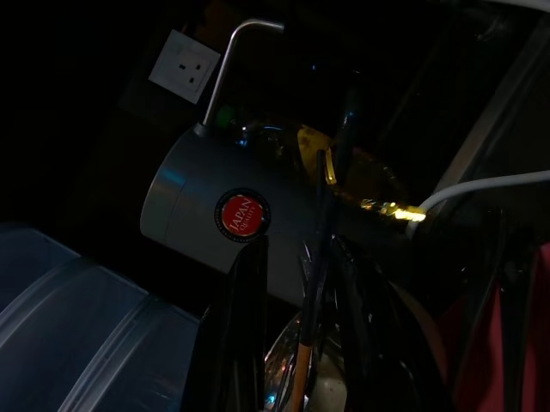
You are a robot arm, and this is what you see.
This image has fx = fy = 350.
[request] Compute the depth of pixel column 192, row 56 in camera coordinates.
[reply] 50.8 centimeters.
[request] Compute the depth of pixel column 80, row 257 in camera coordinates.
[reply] 43.1 centimeters.
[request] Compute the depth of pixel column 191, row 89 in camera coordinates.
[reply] 51.1 centimeters.
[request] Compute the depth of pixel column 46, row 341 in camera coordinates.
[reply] 35.2 centimeters.
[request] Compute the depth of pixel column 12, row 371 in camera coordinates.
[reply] 32.5 centimeters.
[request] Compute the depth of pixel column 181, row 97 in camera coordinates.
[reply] 51.4 centimeters.
